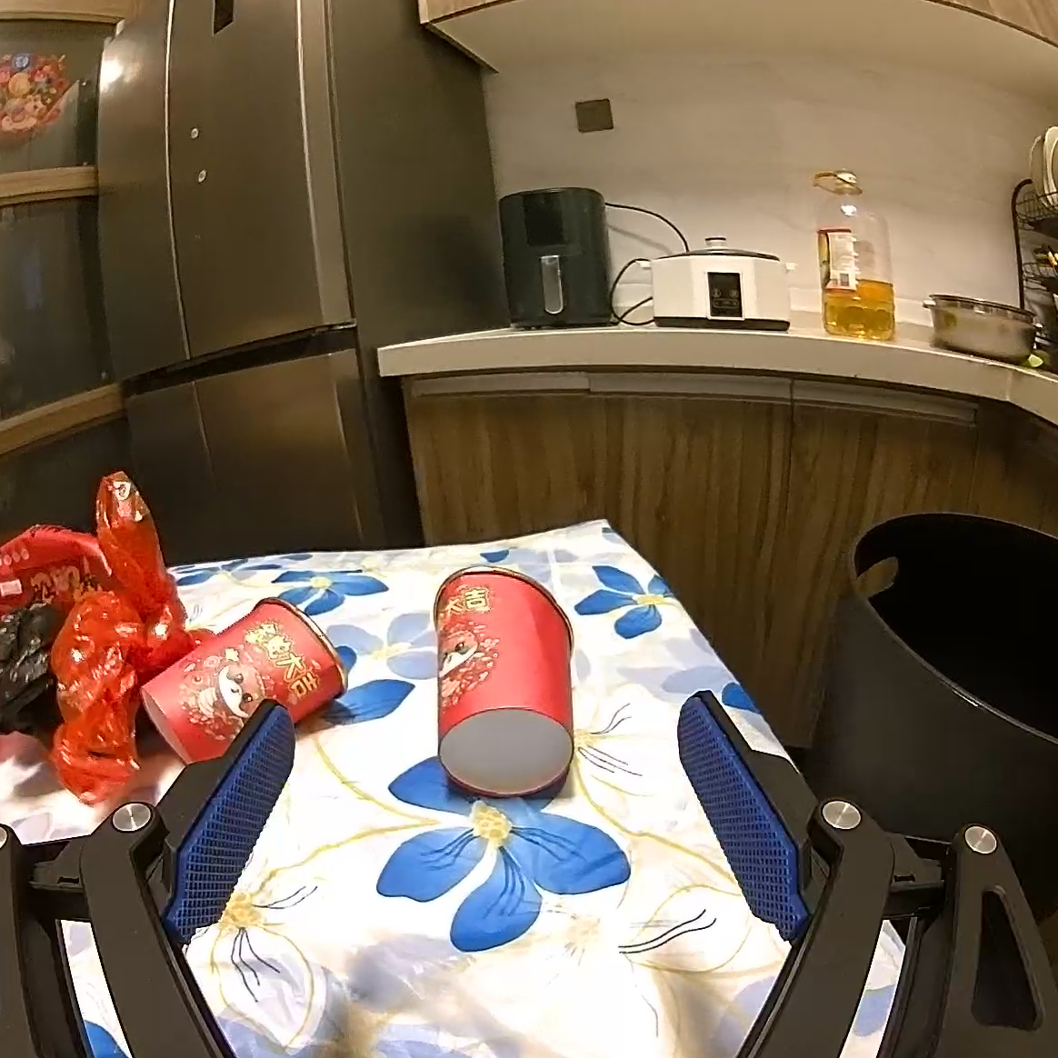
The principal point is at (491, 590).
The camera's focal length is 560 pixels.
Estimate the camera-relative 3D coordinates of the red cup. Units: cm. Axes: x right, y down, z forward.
[0.6, 4.5, 20.2]

